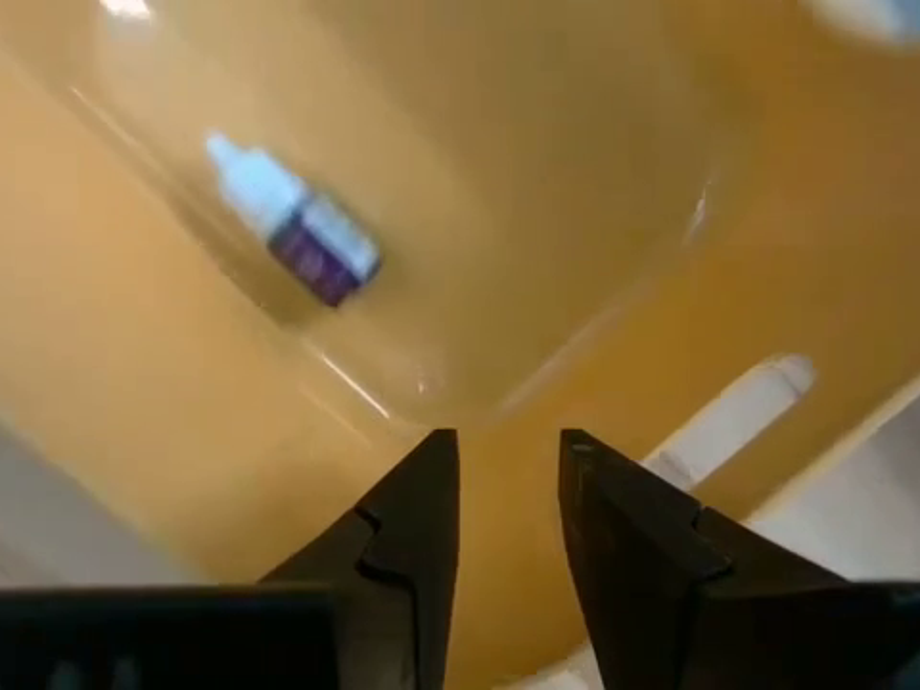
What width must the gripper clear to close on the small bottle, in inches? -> ~0.7 inches
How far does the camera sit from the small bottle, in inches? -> ~5.9 inches
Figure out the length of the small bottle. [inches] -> ~2.1 inches
